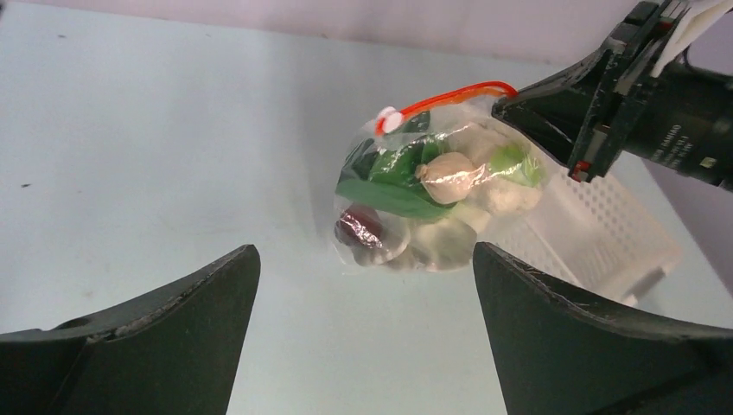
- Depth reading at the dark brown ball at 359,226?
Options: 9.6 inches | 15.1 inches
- 15.1 inches
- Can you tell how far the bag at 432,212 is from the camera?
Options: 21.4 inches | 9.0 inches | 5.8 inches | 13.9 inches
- 13.9 inches
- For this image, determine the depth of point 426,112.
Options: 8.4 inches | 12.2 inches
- 12.2 inches
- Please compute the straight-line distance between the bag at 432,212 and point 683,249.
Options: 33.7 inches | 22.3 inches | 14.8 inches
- 22.3 inches
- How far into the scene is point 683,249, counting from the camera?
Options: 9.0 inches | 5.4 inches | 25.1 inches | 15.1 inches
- 25.1 inches
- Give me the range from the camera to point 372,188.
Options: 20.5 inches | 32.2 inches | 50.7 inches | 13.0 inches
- 13.0 inches
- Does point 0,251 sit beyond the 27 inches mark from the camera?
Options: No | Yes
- No
